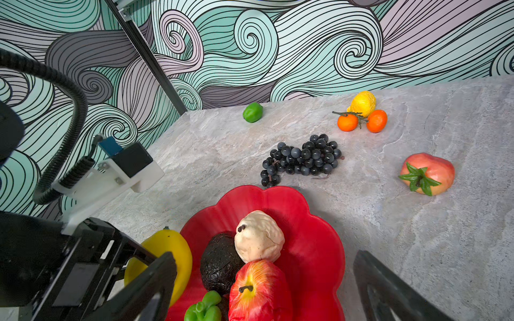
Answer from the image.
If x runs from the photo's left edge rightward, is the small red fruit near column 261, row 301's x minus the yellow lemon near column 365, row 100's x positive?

No.

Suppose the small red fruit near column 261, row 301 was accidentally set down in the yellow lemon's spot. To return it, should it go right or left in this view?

Left.

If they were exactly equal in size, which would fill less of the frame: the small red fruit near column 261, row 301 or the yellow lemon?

The yellow lemon.

